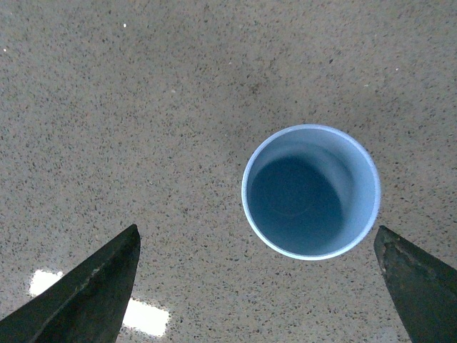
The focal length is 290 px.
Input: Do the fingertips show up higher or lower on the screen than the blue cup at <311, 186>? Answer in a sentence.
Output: In the picture, the fingertips appear lower than the blue cup at <311, 186>.
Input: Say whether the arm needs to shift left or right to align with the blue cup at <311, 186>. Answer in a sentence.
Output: In this image, the blue cup at <311, 186> sits on the gripper's right.
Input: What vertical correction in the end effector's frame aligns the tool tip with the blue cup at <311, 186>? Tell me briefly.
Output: It's 70 millimetres down.
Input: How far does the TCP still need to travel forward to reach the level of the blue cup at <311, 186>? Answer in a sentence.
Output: To be level with the blue cup at <311, 186>, the gripper must still advance 145 millimetres.
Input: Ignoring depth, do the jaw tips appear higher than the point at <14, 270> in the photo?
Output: Yes.
